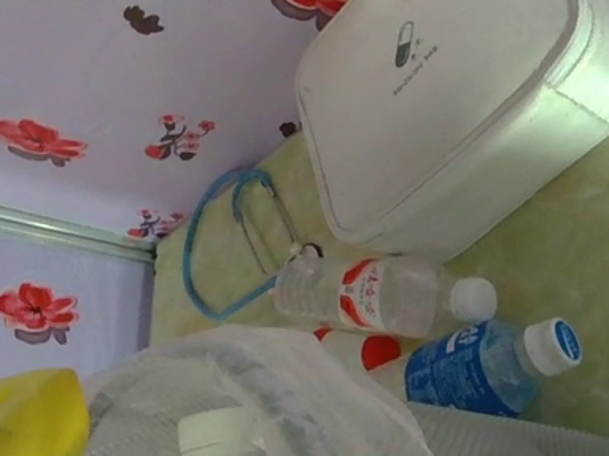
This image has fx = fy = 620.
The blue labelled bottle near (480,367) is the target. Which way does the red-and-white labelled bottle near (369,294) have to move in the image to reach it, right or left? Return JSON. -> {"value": "right"}
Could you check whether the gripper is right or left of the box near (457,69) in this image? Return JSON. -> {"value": "left"}
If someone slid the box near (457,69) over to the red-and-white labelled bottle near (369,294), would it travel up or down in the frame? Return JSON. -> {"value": "down"}
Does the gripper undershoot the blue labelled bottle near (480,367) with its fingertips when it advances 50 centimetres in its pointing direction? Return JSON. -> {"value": false}
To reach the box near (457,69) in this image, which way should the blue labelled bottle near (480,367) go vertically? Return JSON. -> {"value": "up"}
